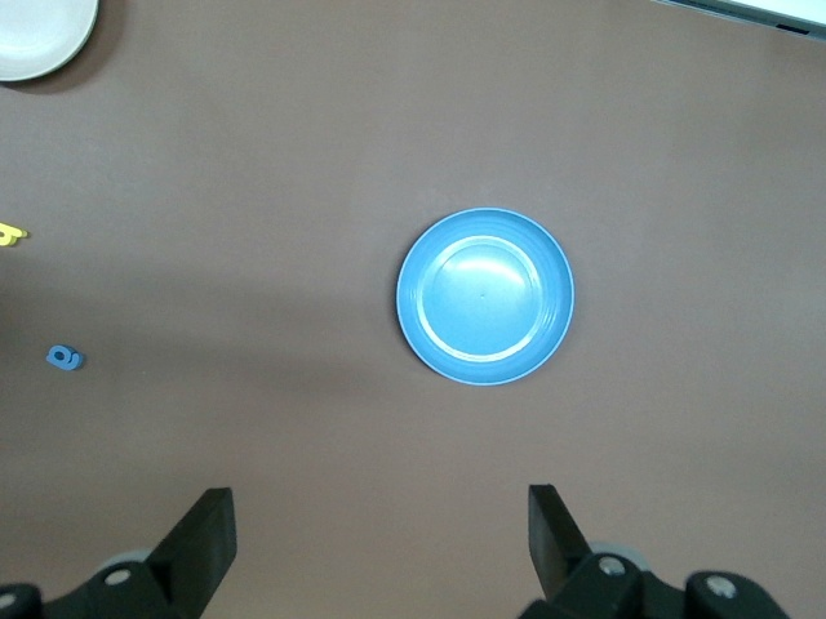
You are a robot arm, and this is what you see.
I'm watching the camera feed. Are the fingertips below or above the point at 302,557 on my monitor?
In the photo, the fingertips are above the point at 302,557.
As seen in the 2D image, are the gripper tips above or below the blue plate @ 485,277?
The gripper tips appear below the blue plate @ 485,277 in the 2D image.
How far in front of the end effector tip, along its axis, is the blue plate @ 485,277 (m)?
0.410m in the pointing direction.
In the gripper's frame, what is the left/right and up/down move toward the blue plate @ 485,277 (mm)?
The gripper should go 94mm right and 51mm up.
